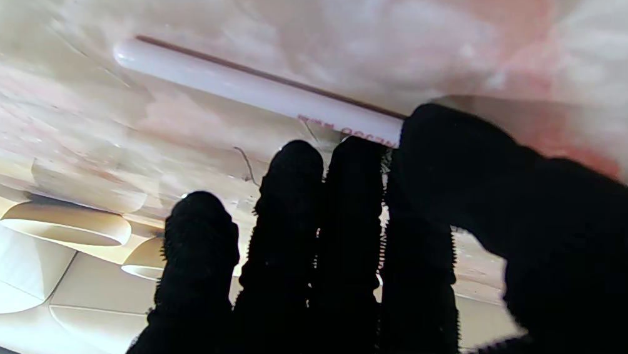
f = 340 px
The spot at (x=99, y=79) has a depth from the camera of 12 centimetres.
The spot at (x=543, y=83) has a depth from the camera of 7 centimetres.
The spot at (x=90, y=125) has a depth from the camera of 17 centimetres.
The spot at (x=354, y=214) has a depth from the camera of 10 centimetres.
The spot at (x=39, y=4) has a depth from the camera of 9 centimetres.
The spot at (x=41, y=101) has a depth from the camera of 15 centimetres.
